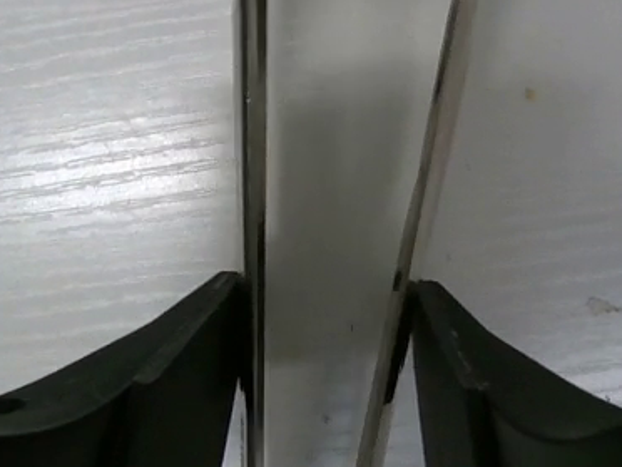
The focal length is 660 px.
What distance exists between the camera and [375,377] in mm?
158

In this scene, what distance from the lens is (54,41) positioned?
0.14 m

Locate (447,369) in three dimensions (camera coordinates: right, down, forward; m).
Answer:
(0.020, 0.019, 0.094)

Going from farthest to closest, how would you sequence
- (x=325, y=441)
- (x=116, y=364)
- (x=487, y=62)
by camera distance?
(x=325, y=441) > (x=487, y=62) > (x=116, y=364)

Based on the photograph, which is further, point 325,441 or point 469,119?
point 325,441

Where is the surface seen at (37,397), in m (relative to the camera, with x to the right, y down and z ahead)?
(-0.033, 0.020, 0.082)

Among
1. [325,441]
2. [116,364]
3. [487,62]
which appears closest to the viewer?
[116,364]

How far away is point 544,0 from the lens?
13.5 cm

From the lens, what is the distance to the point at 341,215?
5.88 inches

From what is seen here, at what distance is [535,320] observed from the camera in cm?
15.2

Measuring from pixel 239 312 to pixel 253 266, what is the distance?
1.1cm

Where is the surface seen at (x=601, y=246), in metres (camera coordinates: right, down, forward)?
(0.067, 0.003, 0.147)

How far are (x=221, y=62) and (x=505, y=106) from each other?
0.06 m

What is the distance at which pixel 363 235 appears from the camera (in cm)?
15.0

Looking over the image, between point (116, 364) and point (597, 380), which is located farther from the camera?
point (597, 380)

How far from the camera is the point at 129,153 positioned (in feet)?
0.49

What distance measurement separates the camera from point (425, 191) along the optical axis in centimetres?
14.7

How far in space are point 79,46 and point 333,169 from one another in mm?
61

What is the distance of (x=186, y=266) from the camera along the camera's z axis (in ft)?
0.51

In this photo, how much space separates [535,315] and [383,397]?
0.04 meters

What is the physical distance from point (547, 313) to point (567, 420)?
0.09 m

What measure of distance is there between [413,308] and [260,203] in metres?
0.04

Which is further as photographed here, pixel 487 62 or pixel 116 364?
pixel 487 62
